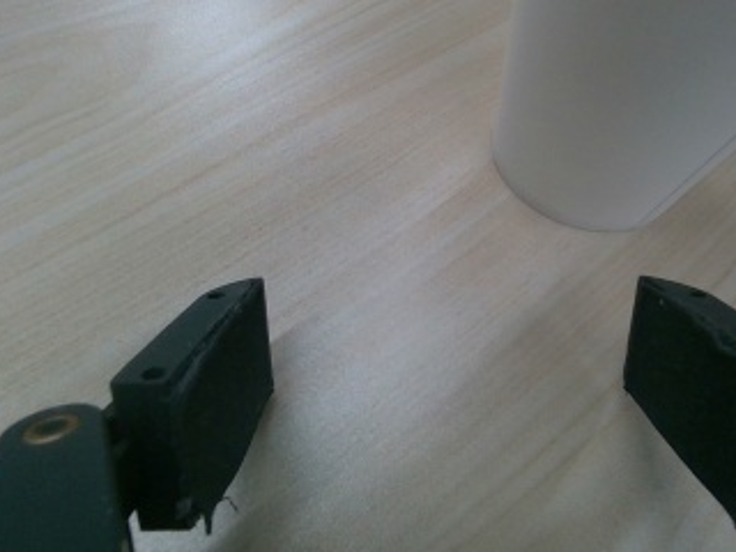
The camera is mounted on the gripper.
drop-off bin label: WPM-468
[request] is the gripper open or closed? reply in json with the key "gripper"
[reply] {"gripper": "open"}
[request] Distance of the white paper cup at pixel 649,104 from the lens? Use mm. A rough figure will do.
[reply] 91 millimeters
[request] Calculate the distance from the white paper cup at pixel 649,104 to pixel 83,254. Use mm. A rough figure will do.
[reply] 130 millimeters
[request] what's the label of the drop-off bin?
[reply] the drop-off bin label is WPM-468.
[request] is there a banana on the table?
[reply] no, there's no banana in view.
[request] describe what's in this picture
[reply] two black gripper fingers are held over a light wood-grain surface, with part of a smooth white rounded object at the top right.
